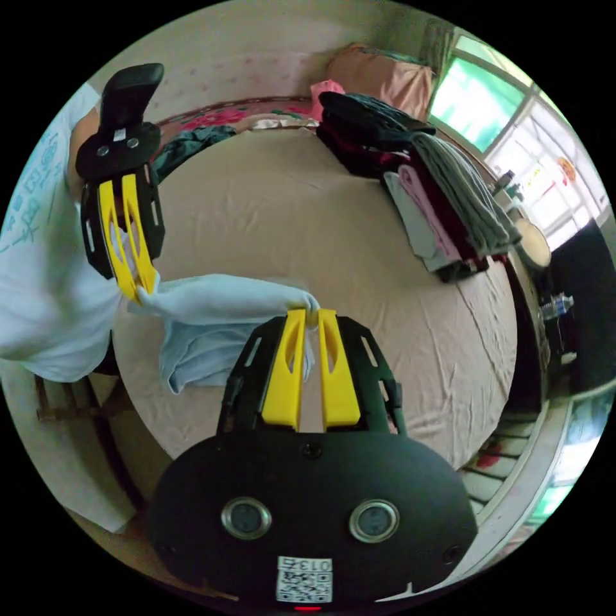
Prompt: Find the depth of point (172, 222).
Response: 32.7 cm

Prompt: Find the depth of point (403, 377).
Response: 29.7 cm

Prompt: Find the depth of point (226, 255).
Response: 32.0 cm

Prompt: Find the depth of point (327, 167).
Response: 45.9 cm

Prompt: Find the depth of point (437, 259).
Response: 36.0 cm

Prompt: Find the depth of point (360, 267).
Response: 35.4 cm

